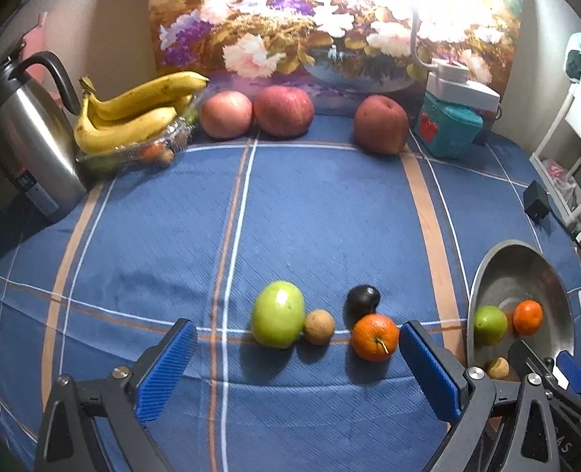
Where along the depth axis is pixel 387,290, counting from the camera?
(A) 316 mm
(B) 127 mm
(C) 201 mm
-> (C)
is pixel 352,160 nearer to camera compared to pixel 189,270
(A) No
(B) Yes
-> (A)
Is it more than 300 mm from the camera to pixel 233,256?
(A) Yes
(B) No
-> (B)
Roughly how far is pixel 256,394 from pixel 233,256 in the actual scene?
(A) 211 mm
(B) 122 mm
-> (B)
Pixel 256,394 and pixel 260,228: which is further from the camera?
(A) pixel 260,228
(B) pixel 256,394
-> (A)
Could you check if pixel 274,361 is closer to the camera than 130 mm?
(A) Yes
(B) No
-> (B)
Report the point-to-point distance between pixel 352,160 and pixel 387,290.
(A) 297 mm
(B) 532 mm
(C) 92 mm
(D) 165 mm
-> (D)
